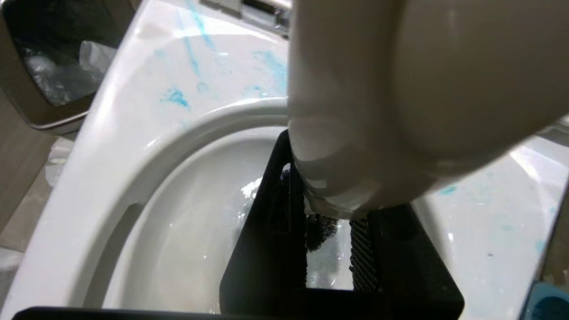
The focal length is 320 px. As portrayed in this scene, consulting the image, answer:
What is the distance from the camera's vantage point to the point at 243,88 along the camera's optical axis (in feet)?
0.883

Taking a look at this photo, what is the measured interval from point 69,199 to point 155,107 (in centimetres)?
9.4

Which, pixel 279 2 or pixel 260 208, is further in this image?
pixel 279 2

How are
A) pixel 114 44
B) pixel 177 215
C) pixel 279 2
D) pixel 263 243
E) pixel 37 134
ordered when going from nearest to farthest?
pixel 263 243 < pixel 279 2 < pixel 177 215 < pixel 114 44 < pixel 37 134

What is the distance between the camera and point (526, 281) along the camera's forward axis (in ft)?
0.846

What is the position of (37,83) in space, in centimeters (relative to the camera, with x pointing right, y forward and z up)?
(-30.3, 40.2, 9.4)

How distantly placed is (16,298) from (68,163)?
100 mm

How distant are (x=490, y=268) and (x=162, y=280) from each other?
0.310 metres

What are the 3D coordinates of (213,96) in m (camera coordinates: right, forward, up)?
(-0.058, 0.267, 0.052)

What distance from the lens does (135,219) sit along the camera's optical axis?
0.301 meters

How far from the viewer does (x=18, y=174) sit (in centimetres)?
61.9

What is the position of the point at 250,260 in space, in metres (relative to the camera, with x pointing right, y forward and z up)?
(-0.008, 0.076, -0.023)

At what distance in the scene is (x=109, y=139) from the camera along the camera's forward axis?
258 millimetres

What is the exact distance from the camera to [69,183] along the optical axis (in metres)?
0.251

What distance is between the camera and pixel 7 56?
1.290 ft

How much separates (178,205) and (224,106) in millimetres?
134

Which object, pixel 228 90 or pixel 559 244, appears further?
pixel 559 244

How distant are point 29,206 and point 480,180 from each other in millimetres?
782

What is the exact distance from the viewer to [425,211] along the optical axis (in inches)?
10.65

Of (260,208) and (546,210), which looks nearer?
(260,208)

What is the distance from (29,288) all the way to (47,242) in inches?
1.29

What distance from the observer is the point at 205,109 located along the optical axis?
0.265m

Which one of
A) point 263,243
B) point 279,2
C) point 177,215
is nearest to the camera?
point 263,243
